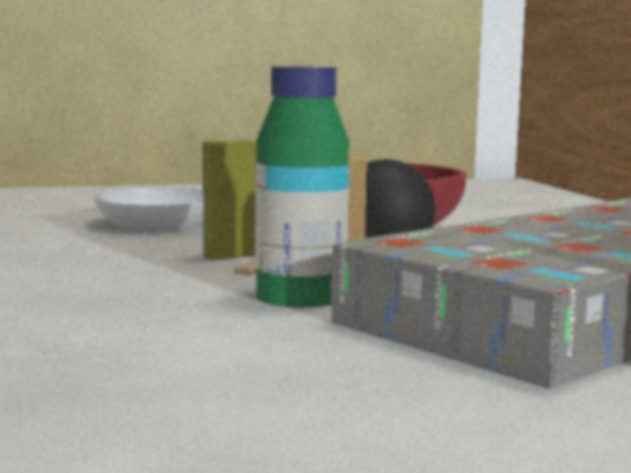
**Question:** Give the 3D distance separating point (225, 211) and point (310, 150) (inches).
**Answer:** roughly 4.8 inches

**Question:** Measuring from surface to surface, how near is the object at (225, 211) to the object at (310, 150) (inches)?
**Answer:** roughly 2.8 inches

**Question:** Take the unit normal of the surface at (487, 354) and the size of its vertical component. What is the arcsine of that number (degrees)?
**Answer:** roughly 0°

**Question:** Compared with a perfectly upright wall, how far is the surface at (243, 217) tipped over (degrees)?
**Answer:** roughly 0°

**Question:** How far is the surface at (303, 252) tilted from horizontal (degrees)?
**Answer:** roughly 90°

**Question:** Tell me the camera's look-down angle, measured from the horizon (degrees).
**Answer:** roughly 10°

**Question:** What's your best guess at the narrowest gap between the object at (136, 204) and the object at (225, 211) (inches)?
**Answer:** roughly 2.8 inches

